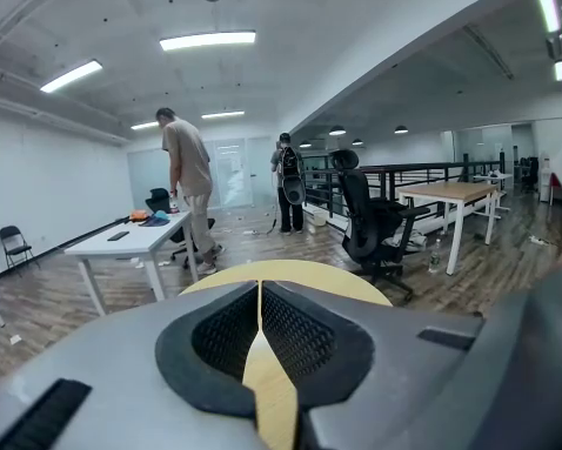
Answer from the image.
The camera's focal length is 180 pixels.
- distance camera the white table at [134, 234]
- 0.94 m
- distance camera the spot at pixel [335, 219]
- 3.40 m
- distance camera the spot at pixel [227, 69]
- 3.09 m
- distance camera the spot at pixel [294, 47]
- 2.57 m
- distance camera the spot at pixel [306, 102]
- 3.19 m
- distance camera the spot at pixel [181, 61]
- 2.39 m
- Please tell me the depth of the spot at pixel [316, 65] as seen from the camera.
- 2.39 m
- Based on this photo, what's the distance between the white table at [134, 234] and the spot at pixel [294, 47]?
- 4.23 m
